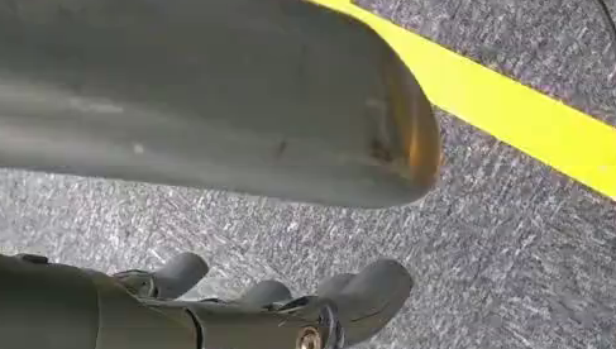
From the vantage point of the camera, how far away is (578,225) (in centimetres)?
56.5

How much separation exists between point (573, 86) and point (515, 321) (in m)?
0.249

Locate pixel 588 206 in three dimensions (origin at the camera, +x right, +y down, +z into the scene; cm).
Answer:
(27.4, 3.3, 56.1)

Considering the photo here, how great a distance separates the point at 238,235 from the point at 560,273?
41.6cm

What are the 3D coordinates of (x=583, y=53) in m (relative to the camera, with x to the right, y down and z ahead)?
(0.264, -0.116, 0.559)

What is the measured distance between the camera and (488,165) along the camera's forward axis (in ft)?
1.989

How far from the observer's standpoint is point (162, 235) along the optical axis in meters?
0.863

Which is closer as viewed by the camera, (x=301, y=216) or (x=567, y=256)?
(x=567, y=256)

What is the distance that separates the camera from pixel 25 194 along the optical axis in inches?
41.02

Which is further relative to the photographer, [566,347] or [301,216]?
[301,216]

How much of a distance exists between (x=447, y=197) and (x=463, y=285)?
0.100 m

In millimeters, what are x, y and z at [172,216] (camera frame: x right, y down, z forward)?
(-215, 67, 850)

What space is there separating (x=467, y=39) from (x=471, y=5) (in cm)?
3.5

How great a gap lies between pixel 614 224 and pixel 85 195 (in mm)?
802

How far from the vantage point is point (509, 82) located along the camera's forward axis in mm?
593

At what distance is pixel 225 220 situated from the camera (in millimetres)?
798

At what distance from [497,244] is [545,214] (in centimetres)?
5.8

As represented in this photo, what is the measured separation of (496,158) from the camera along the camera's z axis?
602mm

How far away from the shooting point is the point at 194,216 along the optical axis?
2.716ft

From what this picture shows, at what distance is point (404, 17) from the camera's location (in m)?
0.646
